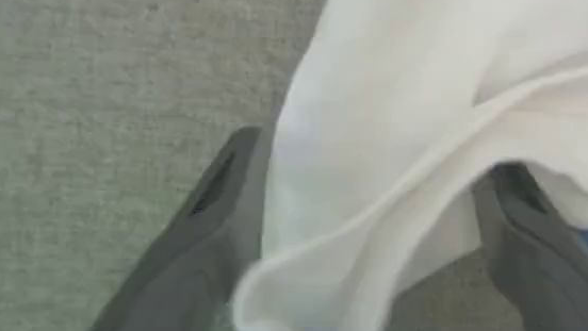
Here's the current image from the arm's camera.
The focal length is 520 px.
### What's the camera depth reading for the surface at (278, 56)?
126 millimeters

### Find the distance between the surface at (223, 87) and the camera.
125 millimeters

### How much distance separates the camera from the surface at (259, 151)?
97 millimeters

### Could you check if the surface at (132, 110) is closer to the camera than 60 millimeters? (yes/no)
no

